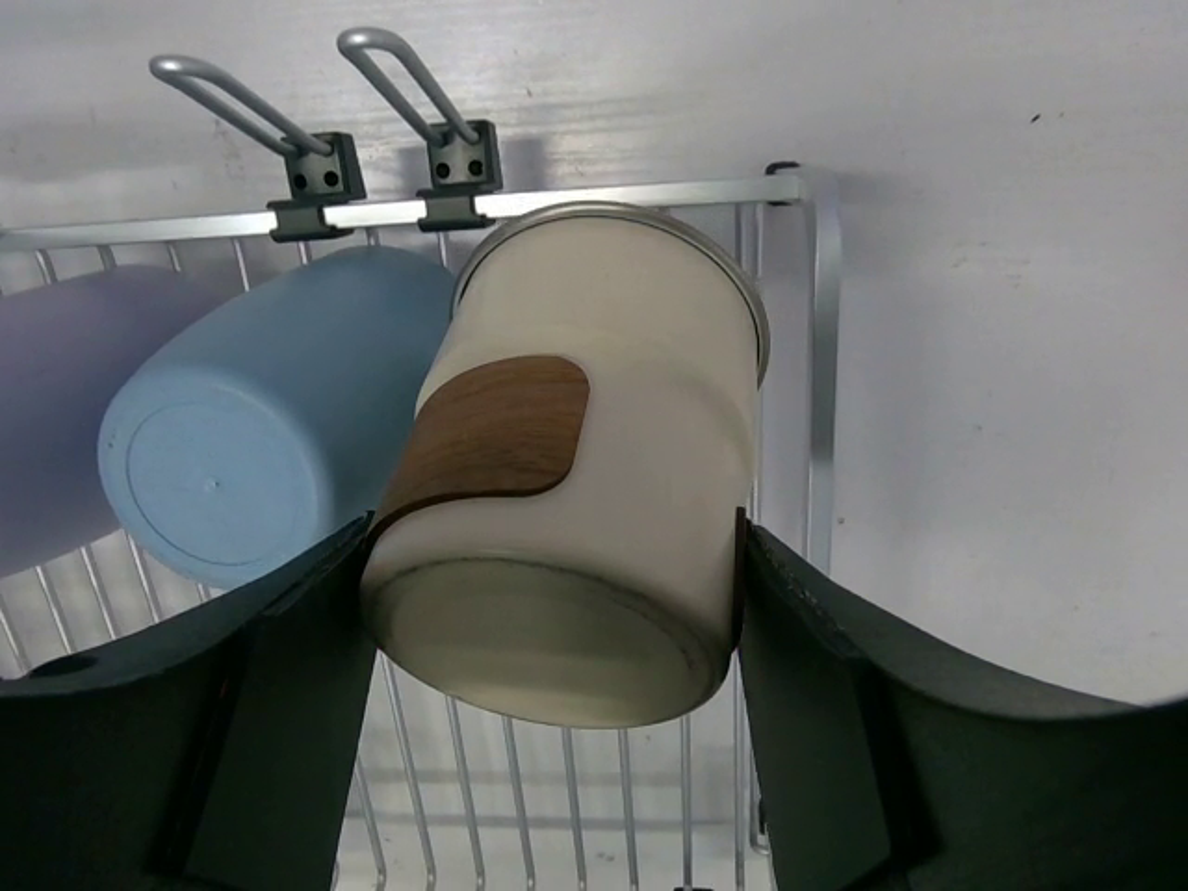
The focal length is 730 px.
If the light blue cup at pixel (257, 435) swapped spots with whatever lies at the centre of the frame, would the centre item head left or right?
Left

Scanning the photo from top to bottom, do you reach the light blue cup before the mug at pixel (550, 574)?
Yes

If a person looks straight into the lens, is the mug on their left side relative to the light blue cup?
Yes

